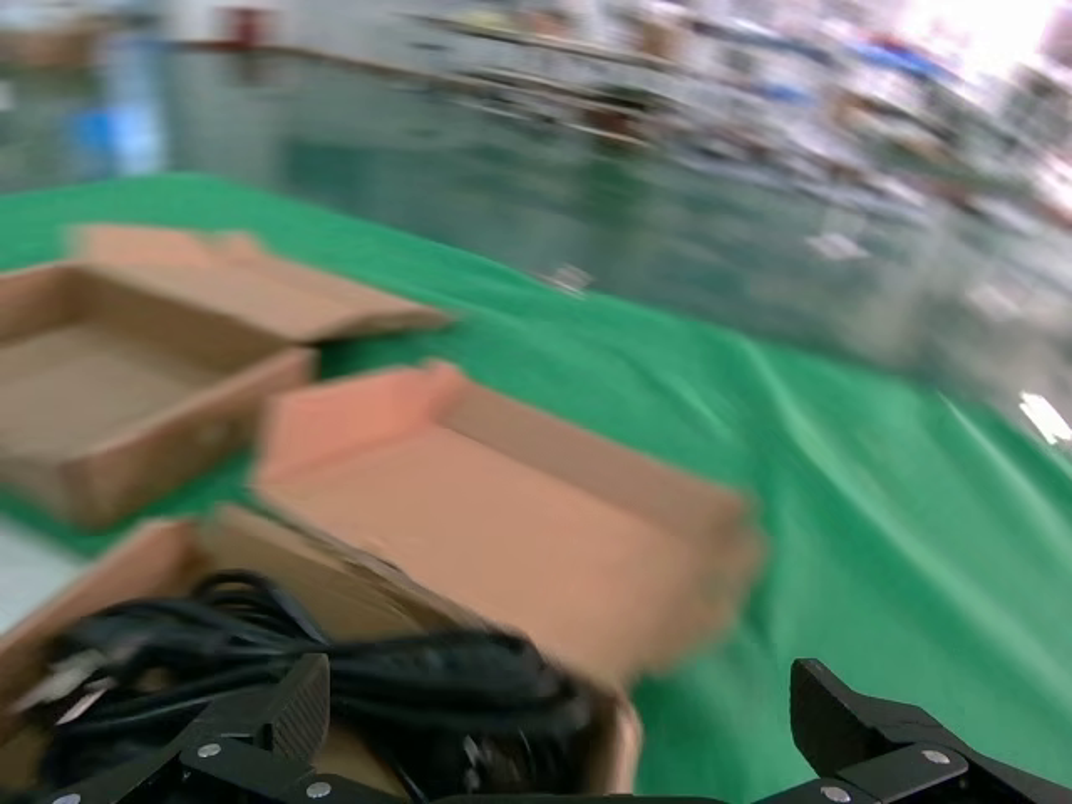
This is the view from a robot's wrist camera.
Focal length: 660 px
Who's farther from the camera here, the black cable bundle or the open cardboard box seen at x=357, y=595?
open cardboard box
